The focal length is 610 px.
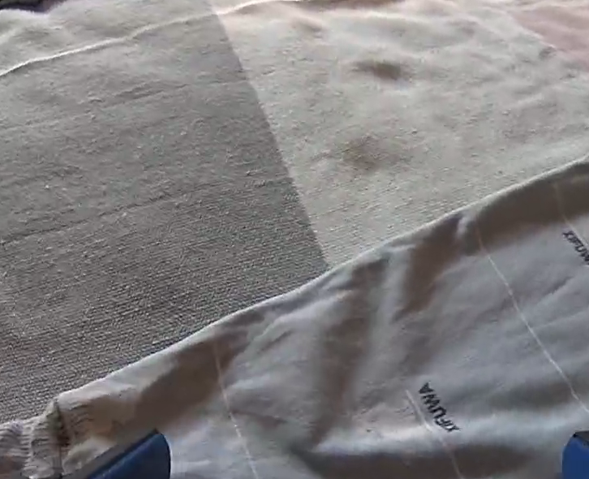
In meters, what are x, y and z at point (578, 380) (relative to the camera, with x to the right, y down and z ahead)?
(0.087, 0.043, 0.168)

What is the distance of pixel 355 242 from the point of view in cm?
21.4

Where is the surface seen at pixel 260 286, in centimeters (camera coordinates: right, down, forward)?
(-1.2, 1.5, 20.3)

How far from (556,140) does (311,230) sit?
12.0 centimetres

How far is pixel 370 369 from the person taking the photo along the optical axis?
0.574 ft

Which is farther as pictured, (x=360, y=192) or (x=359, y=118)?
(x=359, y=118)

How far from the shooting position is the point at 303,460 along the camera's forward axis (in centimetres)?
15.7

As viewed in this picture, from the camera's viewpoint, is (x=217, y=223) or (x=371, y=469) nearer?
(x=371, y=469)

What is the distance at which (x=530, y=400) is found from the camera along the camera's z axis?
0.542 ft

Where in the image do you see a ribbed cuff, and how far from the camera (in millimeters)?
(0, 451), 152 millimeters

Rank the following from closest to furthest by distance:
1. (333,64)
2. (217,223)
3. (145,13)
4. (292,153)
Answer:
(217,223)
(292,153)
(333,64)
(145,13)

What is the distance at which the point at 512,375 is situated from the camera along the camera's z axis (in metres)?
0.171

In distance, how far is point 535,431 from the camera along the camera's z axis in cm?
15.9

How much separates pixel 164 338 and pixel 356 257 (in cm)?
6.8

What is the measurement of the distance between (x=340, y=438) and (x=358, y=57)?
19.6cm

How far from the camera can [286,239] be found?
216 millimetres

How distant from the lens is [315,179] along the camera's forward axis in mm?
235

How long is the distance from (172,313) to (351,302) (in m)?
0.059
